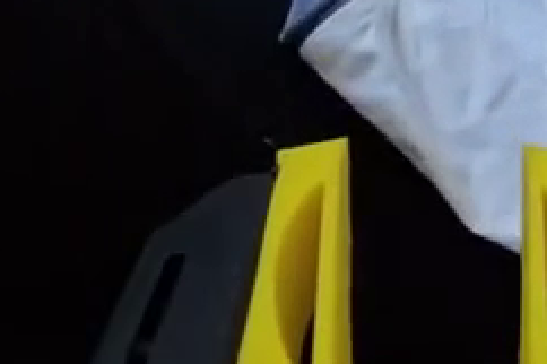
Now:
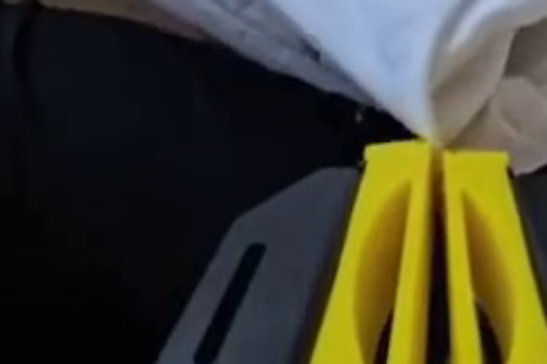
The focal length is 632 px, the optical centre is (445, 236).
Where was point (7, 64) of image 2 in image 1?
out of view
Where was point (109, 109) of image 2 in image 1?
out of view
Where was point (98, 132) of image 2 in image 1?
[215, 13]
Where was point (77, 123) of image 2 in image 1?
out of view
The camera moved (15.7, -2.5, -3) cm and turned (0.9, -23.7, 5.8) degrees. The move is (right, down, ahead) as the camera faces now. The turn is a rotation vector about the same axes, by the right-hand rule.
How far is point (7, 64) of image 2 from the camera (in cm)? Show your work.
Match in image 1: out of view, so can't triangulate
Depth ≈ 26.4 cm
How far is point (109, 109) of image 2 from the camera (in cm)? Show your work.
Match in image 1: out of view, so can't triangulate
Depth ≈ 26.0 cm
